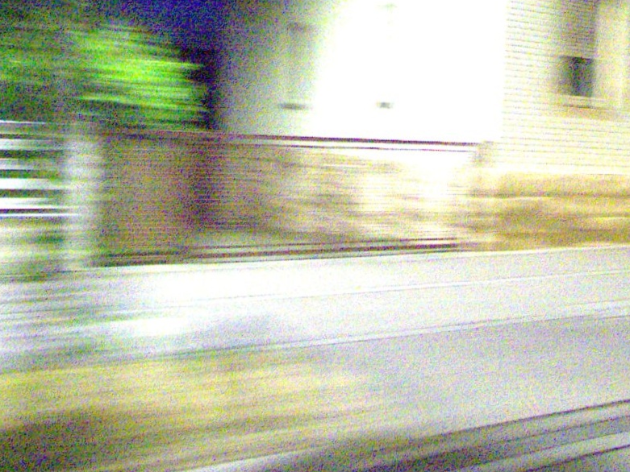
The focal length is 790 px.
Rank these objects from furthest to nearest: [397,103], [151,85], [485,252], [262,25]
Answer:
1. [262,25]
2. [397,103]
3. [485,252]
4. [151,85]

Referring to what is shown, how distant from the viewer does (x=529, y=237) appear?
405 inches

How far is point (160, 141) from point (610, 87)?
624 cm

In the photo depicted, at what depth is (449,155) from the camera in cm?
1046

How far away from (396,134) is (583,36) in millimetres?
3072

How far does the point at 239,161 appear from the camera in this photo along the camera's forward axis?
18.3 m

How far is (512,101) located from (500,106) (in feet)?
0.69

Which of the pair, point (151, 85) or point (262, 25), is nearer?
point (151, 85)

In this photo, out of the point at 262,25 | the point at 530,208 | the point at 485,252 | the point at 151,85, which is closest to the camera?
the point at 151,85

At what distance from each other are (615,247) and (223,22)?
12407 millimetres

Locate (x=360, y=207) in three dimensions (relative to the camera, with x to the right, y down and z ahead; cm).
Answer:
(74, -45, 1277)

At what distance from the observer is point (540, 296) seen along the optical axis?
723 cm

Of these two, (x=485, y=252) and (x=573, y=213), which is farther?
(x=573, y=213)

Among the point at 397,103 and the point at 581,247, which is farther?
the point at 397,103

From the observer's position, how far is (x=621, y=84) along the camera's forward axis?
10802 mm

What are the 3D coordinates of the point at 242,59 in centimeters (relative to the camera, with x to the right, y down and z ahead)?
(-162, -388, 1815)

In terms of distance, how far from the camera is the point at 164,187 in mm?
8535

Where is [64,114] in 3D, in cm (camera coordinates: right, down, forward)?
(-121, -58, 403)

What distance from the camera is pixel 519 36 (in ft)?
32.8

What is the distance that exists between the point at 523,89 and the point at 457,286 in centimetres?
372

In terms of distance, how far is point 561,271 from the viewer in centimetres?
837

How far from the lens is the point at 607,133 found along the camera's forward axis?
425 inches

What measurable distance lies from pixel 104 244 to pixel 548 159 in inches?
293
